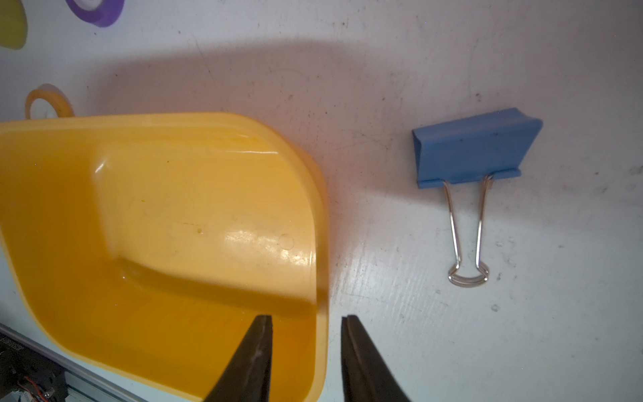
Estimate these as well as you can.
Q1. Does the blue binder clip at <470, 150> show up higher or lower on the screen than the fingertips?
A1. Higher

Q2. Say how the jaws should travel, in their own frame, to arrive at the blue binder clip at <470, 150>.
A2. Right: 3.1 inches / up: 2.3 inches / forward: 2.1 inches

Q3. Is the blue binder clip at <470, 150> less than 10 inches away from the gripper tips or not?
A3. Yes

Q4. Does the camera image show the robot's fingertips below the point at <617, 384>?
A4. No

